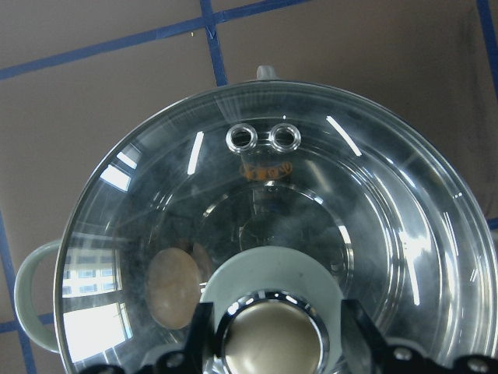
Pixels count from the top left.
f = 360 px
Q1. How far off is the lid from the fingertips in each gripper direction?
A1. Right 2.6 inches, up 2.1 inches, forward 1.9 inches.

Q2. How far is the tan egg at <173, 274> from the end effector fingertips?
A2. 3.4 inches.

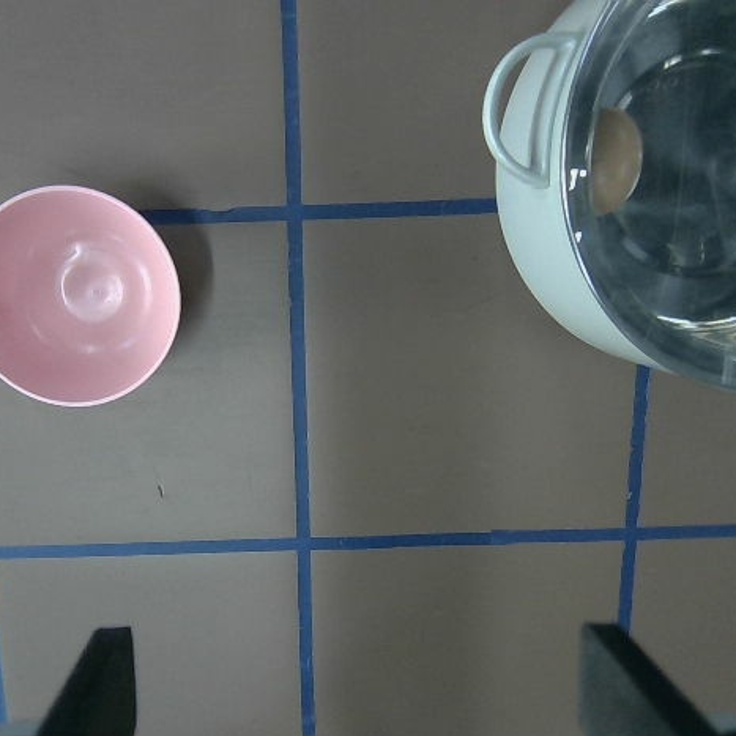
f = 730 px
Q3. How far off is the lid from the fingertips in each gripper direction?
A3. Right 8.8 inches, up 6.3 inches, forward 12.0 inches.

